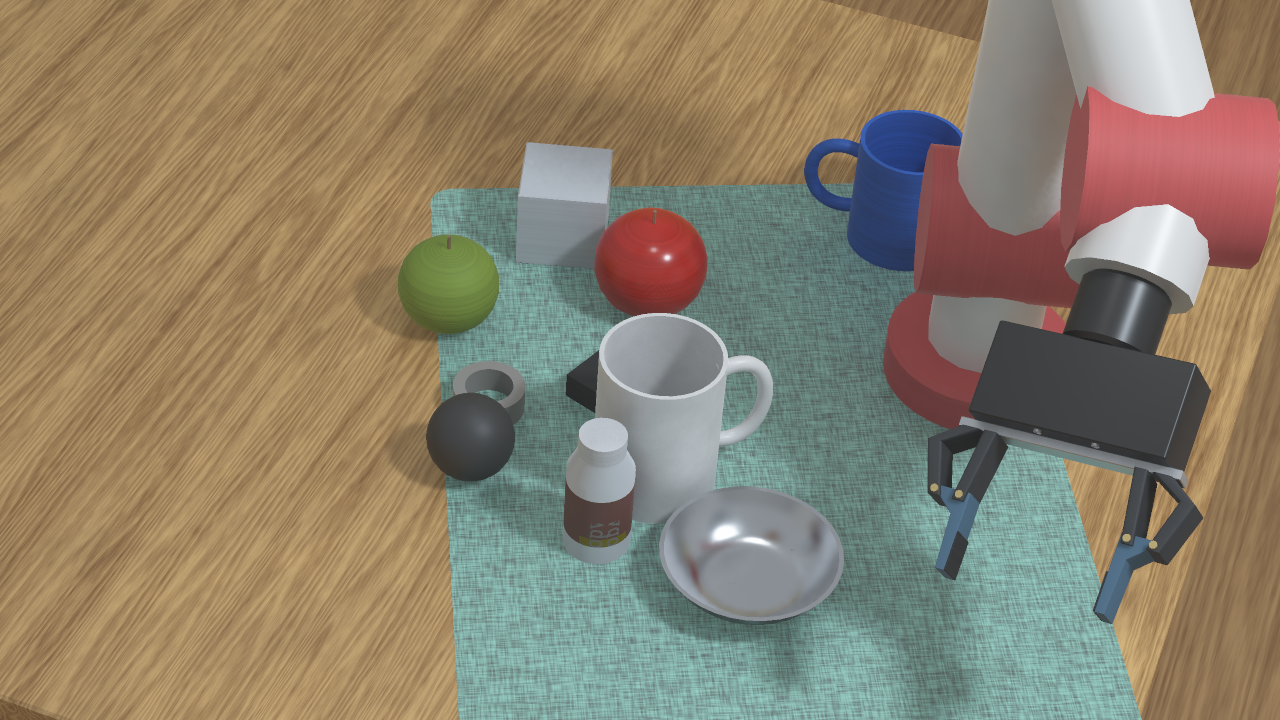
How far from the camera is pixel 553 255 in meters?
1.84

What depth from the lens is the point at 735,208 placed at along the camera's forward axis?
75.17 inches

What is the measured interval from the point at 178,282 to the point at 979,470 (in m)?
0.63

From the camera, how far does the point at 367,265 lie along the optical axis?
183.9cm

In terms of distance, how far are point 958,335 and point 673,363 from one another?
19.6 cm

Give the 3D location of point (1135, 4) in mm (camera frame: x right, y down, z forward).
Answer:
(274, -196, 1448)

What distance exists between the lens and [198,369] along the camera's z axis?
175.0cm

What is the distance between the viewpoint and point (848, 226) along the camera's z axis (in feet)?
6.19

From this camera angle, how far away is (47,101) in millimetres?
1957

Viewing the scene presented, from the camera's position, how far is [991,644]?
160.7 centimetres

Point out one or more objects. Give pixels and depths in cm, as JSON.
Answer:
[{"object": "mug", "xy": [884, 182], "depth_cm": 182.2}, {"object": "cube", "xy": [562, 204], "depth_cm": 181.1}]

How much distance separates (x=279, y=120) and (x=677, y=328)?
1.469 feet

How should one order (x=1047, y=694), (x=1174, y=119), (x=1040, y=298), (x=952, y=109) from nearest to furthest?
(x=1174, y=119) → (x=1047, y=694) → (x=1040, y=298) → (x=952, y=109)

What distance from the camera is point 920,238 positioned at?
1.71m

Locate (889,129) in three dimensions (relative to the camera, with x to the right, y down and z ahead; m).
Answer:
(0.178, -0.164, 1.869)

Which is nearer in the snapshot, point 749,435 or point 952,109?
point 749,435

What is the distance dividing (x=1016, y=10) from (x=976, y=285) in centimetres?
21.5

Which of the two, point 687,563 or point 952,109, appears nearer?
point 687,563
